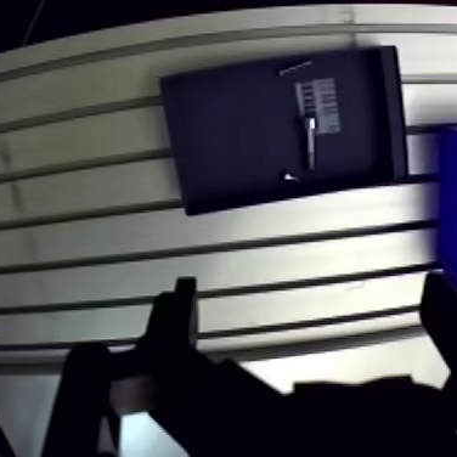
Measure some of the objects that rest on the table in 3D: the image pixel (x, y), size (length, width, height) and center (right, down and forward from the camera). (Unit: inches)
1. black tray: [309, 124], [8.2, 5.0, 1.1], [2.1, -3.5, 16.1] in

